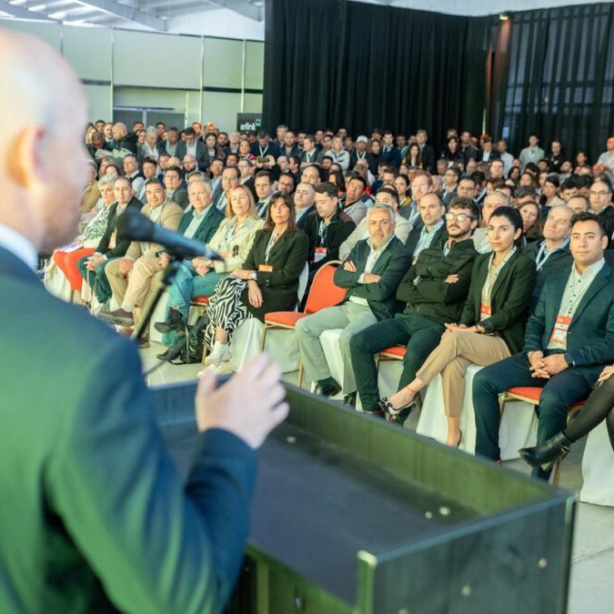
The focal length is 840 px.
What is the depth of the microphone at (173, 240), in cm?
101.1
